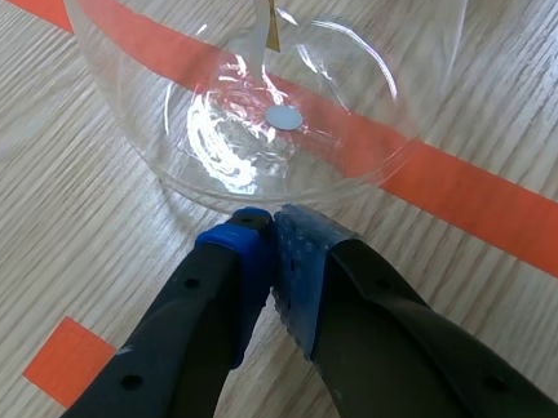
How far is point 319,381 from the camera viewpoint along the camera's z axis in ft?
0.42

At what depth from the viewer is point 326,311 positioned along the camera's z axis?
10.1cm

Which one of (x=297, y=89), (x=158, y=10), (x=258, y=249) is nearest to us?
(x=258, y=249)

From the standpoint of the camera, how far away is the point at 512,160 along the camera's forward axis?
150mm

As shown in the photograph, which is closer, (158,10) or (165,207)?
(165,207)

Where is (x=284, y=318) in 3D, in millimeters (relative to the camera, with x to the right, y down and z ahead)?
(1, 27, 125)

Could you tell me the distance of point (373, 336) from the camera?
0.279 feet

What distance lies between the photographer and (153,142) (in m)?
0.17

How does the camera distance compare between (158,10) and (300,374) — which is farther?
(158,10)

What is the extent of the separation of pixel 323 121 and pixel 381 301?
8.9 centimetres

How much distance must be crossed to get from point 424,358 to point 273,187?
0.09 m

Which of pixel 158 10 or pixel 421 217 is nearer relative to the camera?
pixel 421 217

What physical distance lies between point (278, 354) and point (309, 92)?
8.4 centimetres

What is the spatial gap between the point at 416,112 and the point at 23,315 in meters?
0.13

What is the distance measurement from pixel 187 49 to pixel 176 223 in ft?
0.23

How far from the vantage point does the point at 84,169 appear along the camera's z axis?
0.17m

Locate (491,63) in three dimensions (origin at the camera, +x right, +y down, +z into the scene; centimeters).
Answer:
(6.7, -4.6, 16.6)

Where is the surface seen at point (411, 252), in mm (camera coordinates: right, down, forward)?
(35, 12, 141)

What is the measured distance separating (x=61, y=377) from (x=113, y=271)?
0.107 ft

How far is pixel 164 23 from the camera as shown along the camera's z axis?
191 mm

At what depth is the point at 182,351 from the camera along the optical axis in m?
0.07

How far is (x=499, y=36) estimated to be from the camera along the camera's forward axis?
0.17 meters

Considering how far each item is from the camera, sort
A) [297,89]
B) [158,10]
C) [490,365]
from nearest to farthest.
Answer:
[490,365]
[297,89]
[158,10]
